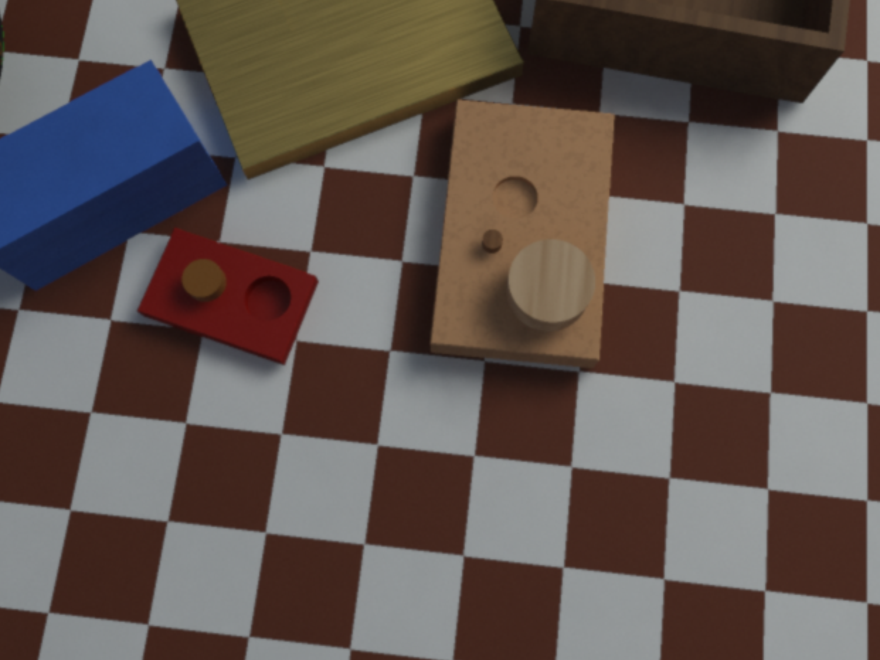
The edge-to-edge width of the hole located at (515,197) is 20 millimetres.
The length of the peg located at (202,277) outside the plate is 8 millimetres.
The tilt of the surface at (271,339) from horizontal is 0 degrees.
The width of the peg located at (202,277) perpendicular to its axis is 17 millimetres.
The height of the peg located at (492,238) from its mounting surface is 7 millimetres.
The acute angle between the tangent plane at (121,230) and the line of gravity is 0 degrees.
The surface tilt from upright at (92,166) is 90 degrees.
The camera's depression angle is 76 degrees.
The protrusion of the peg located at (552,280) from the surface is 16 millimetres.
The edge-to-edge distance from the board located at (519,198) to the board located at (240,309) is 54 millimetres.
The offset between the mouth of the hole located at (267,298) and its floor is 7 millimetres.
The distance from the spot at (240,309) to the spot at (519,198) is 133 millimetres.
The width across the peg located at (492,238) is 9 millimetres.
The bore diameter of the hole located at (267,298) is 21 millimetres.
